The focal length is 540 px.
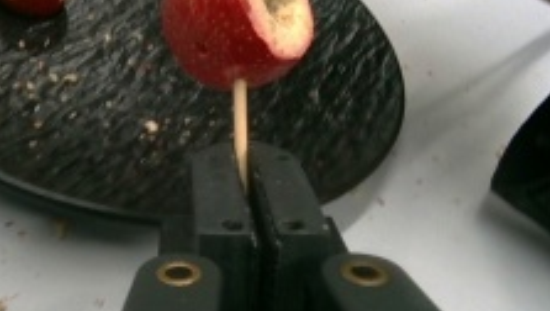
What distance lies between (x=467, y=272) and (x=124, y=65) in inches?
5.62

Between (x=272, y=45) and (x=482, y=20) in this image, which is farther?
(x=482, y=20)

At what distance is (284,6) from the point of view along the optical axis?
0.089 metres

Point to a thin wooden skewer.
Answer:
(238, 114)

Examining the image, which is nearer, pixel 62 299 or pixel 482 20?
pixel 62 299

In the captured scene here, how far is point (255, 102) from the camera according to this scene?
205mm

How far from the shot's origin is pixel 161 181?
0.506ft

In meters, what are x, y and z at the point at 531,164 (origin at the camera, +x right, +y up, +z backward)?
(0.094, -0.003, -0.217)

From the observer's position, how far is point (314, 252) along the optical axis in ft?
0.247

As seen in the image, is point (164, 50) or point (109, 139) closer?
point (109, 139)

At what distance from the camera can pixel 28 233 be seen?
0.146 meters

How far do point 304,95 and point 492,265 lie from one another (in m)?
0.091

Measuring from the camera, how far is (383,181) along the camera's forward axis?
215 millimetres

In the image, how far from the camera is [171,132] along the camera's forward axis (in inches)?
7.00

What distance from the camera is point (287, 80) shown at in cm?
22.1

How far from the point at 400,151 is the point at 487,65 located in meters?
0.109

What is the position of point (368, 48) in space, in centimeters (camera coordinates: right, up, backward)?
(3.9, 4.6, -24.0)

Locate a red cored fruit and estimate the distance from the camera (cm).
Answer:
(238, 8), 8.3 cm
